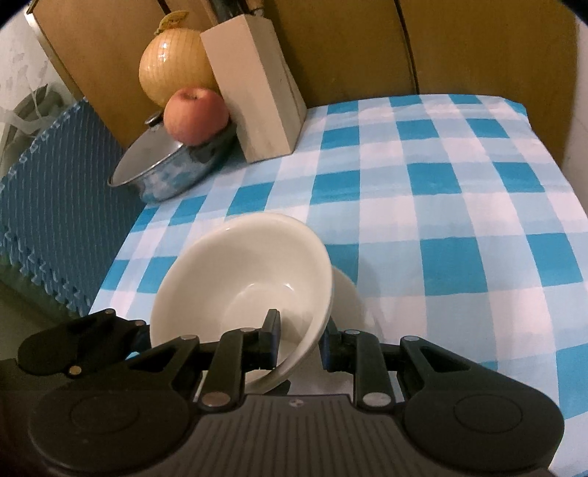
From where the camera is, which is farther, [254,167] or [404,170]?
[254,167]

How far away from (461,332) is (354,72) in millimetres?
443

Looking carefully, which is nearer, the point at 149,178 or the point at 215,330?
the point at 215,330

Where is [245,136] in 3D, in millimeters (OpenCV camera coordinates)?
(-74, -172, 371)

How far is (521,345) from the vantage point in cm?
14.6

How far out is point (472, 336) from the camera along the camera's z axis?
0.17m

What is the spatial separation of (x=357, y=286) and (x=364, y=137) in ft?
0.77

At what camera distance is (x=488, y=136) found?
0.28 m

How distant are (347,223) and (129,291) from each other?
299mm

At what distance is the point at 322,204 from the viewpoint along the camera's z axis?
30.0cm

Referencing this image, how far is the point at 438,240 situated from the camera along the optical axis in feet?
0.74

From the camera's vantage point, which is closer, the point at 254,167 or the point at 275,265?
the point at 275,265

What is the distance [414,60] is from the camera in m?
0.35

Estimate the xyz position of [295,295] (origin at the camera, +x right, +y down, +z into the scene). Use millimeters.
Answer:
(0, 24, 163)

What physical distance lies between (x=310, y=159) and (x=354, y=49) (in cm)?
23.1

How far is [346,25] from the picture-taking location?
0.33 m

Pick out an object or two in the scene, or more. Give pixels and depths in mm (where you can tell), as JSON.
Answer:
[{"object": "bowl", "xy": [243, 287], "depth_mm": 179}, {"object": "plate", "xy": [348, 296]}]

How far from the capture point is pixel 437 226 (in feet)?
0.77
